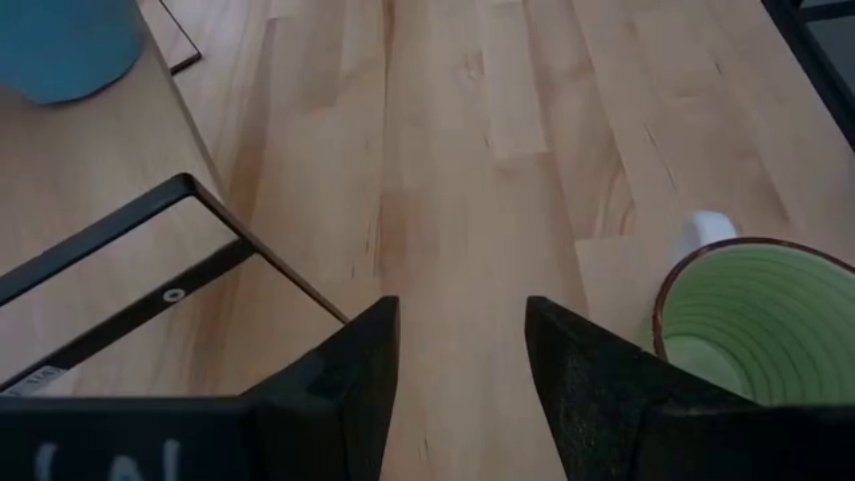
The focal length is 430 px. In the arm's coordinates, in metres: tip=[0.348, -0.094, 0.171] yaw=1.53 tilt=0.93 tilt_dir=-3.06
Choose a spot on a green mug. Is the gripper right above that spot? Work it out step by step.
Green mug: at (748, 310)
Going straight down, the gripper lands at: (494, 433)
Error right in the picture ≈ 0.127 m
Error up in the picture ≈ 0.041 m
Picture right, in the arm's axes = (cos(yaw), sin(yaw)) = (cos(1.53), sin(1.53)) = (0.041, 0.999)
Picture up, in the arm's axes = (-sin(yaw), cos(yaw)) = (-0.999, 0.041)
Move = error right × picture right + error up × picture up = 0.127 × (0.041, 0.999) + 0.041 × (-0.999, 0.041) = (-0.036, 0.129) m
Goal = tip + move = (0.348, -0.094) + (-0.036, 0.129) = (0.312, 0.035) m
Distance to move = √((-0.036)² + 0.129²) = 0.134 m
Lined up (within 0.02 m)? 0.134 ≥ 0.02, so no
